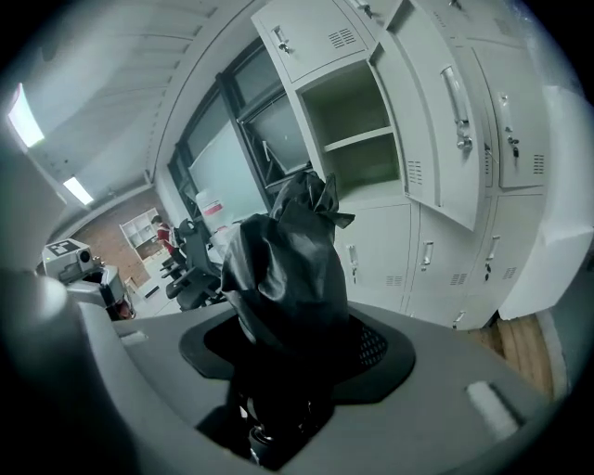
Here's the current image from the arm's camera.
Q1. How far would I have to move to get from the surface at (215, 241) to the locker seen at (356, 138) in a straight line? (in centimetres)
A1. 154.4 centimetres

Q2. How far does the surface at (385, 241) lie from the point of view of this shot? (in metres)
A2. 0.467 metres

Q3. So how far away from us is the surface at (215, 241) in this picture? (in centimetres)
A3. 141.0 centimetres

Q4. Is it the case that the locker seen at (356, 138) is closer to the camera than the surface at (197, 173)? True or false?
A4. true

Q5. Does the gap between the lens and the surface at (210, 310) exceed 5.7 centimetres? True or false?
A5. true

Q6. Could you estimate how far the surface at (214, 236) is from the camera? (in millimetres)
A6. 1377 millimetres

